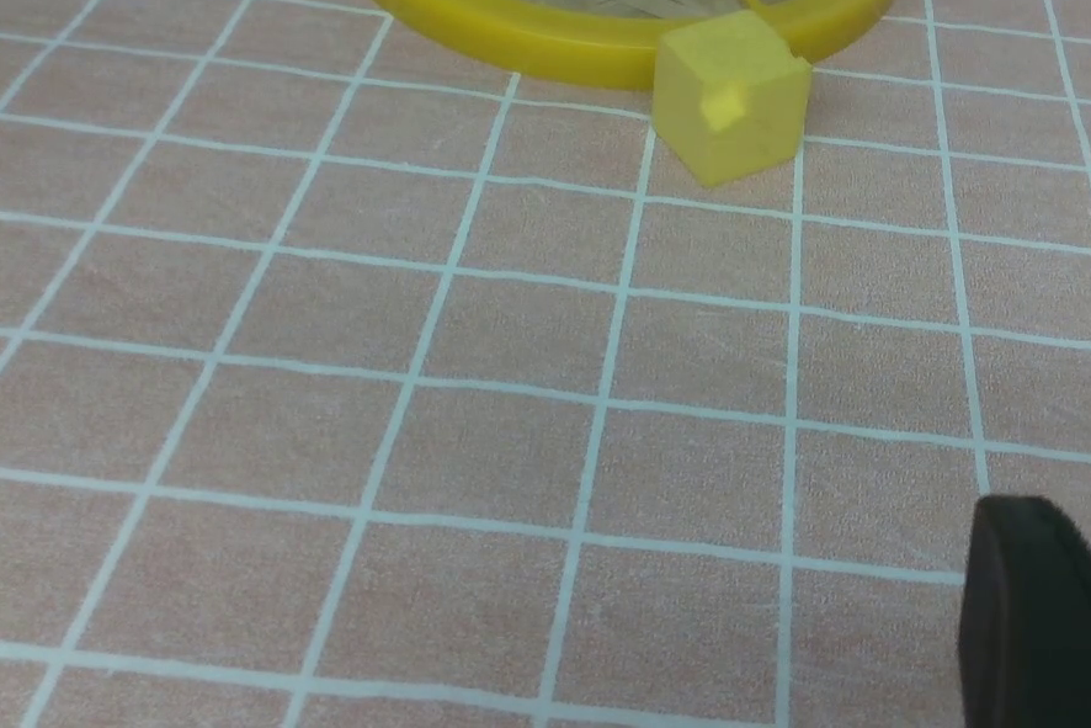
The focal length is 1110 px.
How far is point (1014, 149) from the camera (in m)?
0.411
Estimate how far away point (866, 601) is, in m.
0.268
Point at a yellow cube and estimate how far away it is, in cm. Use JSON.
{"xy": [732, 83], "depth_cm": 34.7}
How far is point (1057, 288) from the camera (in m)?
0.360
